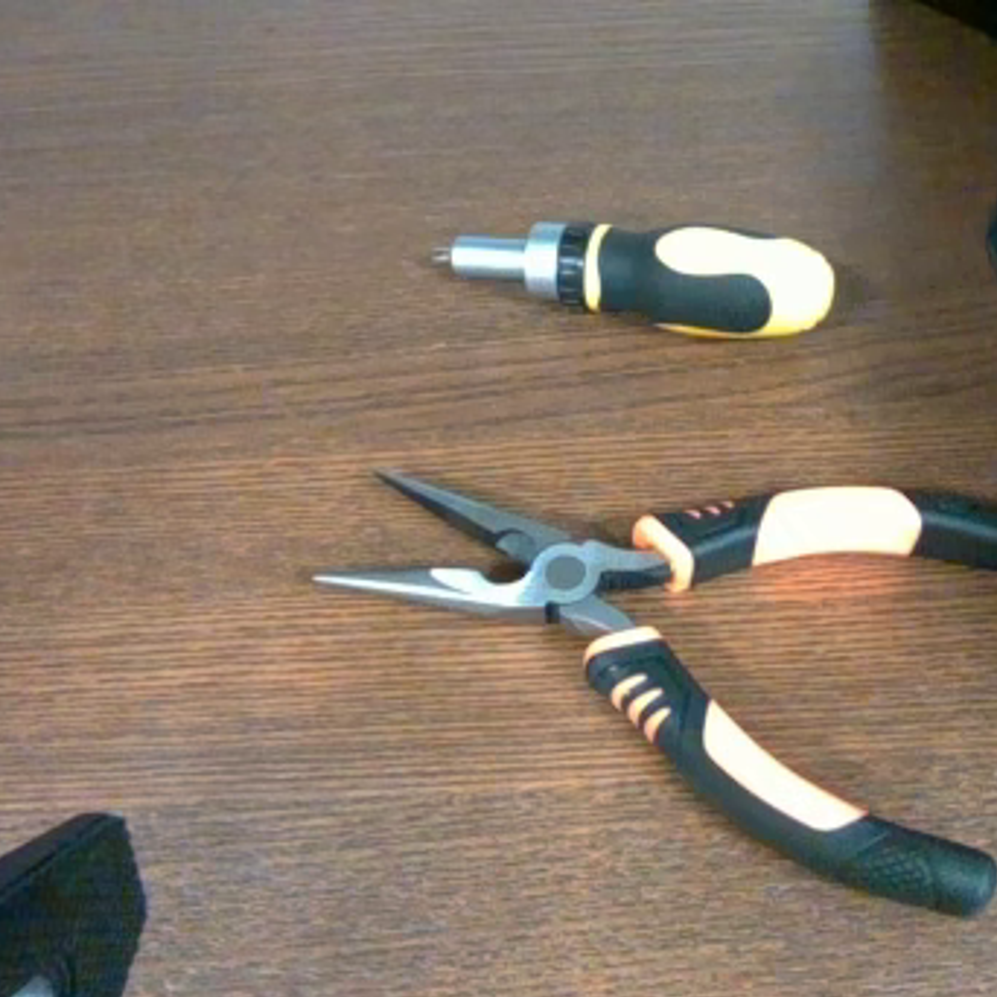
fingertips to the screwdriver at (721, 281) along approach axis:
7.2 inches
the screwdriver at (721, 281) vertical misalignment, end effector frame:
up 0.8 inches
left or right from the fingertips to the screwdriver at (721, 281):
right
